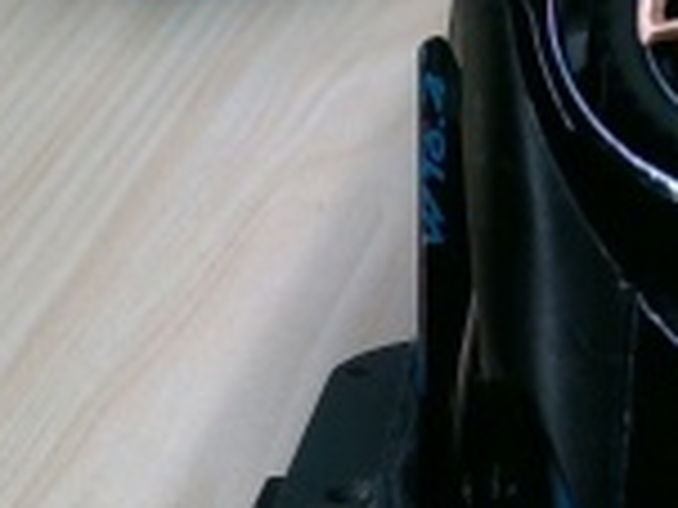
Query: camera to pixel (496,200) distance pls
No need to be exact.
Result: 8 cm
Query: Is pixel (92,343) less than 10 cm from the camera? Return a boolean.
Result: False
Query: Where along the depth axis is pixel (334,51), counting from the camera? No need to be exact.
Result: 25 cm
Query: how far away is pixel (365,496) from the camera in this shot
No need to be exact.
Result: 7 cm
Query: What's the z-distance of pixel (339,424) from the camera? No need to be exact.
Result: 8 cm
Query: How much more depth does pixel (51,119) have than pixel (563,267)? No need to be exact.
Result: 19 cm
